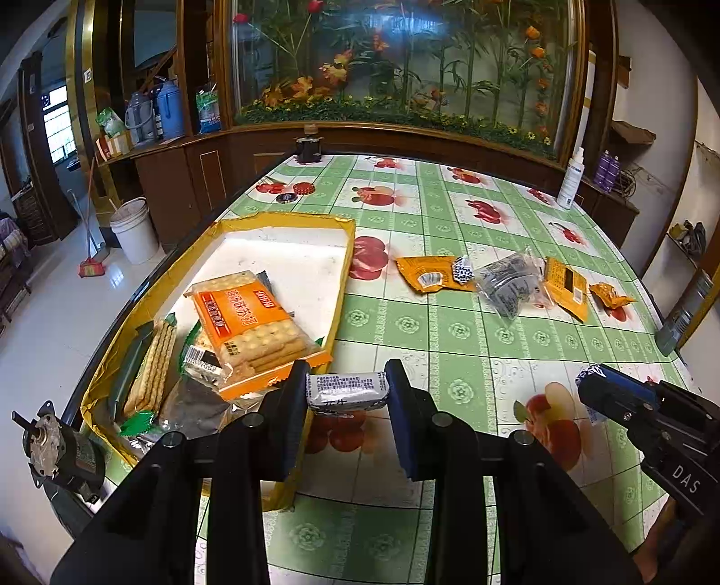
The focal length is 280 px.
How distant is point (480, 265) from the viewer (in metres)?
0.328

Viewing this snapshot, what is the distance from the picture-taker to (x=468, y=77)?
92.3 cm

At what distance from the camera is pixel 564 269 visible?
11.93 inches

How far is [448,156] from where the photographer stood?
1139mm

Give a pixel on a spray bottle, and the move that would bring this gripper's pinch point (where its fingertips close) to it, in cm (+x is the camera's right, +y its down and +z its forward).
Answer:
[571, 177], offset (56.1, -32.8, 34.2)

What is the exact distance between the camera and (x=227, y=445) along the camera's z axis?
0.214ft

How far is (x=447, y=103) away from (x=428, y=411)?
142.3 centimetres

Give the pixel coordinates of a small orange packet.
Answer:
[609, 294]

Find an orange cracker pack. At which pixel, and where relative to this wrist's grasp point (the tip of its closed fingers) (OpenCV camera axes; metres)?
(249, 321), offset (-0.063, -0.018, 0.043)

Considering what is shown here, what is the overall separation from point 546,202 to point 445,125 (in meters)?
0.801

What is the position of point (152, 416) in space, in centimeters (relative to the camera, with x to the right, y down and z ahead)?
(-13.0, 8.1, 14.0)

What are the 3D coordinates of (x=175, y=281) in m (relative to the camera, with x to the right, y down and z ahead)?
(-0.187, -0.016, 0.264)

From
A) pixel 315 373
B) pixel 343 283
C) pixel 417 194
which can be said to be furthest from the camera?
pixel 417 194

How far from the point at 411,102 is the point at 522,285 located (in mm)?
1230

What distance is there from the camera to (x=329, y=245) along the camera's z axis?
13.02 inches

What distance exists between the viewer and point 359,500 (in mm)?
146

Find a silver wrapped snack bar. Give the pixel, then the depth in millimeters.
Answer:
(347,391), 104 millimeters

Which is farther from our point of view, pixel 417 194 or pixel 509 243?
pixel 417 194

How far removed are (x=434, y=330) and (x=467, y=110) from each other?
1320 millimetres

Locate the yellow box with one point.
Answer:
(288, 221)

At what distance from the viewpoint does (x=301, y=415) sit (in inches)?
3.82

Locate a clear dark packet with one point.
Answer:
[508, 281]

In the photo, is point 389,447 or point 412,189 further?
point 412,189
